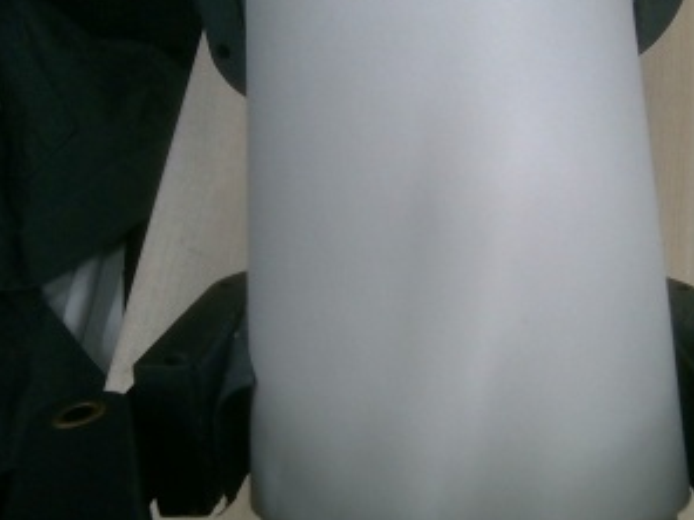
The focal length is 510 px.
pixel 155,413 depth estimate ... 6.9 cm.
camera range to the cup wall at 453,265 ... 6.4 cm.
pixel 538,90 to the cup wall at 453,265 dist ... 2.6 cm.
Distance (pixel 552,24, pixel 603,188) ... 2.3 cm.
